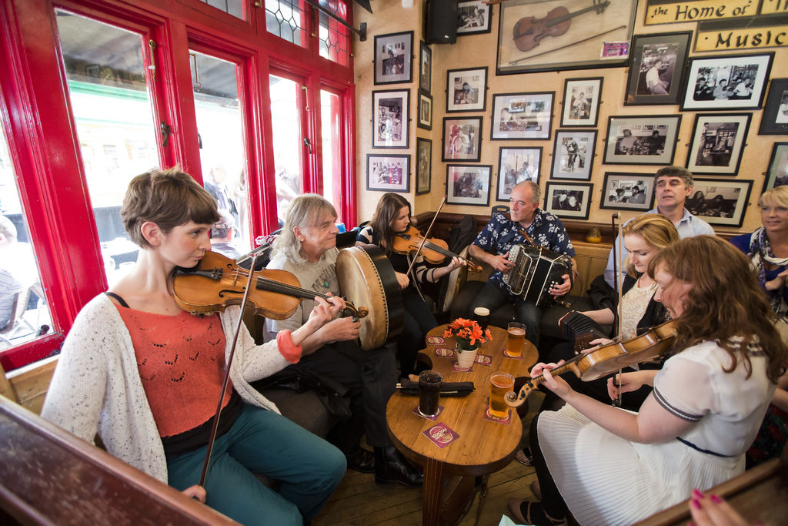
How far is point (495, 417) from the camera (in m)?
1.580
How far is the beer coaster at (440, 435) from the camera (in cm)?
147.9
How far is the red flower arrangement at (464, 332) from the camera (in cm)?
193.3
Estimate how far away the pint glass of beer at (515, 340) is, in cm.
213.3
